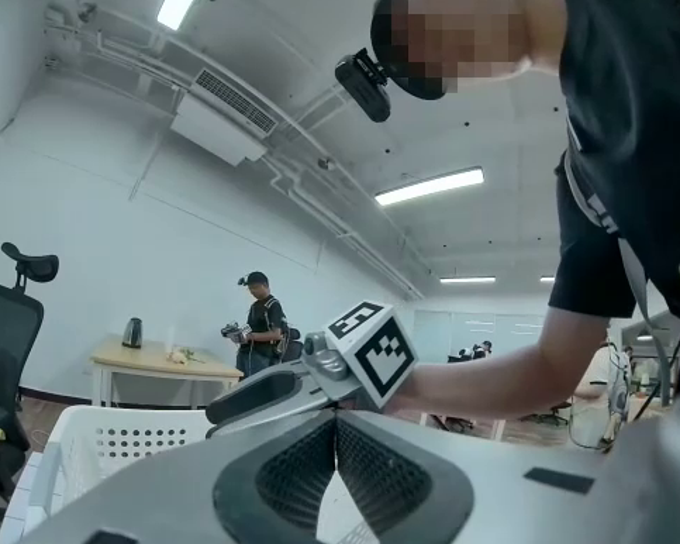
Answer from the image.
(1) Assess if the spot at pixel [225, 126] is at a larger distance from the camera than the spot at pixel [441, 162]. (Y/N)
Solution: N
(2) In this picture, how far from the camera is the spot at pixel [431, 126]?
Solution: It's roughly 2.31 meters from the lens.
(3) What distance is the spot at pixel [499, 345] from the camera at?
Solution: 4.15 meters.
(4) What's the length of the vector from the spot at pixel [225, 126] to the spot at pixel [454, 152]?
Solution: I get 2.76 meters.
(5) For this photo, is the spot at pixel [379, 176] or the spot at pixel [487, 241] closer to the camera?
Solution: The spot at pixel [379, 176] is nearer.
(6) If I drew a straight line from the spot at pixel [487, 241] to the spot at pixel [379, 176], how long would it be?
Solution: My estimate is 2.93 meters.
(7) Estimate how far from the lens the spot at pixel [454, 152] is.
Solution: The depth is 2.59 meters.
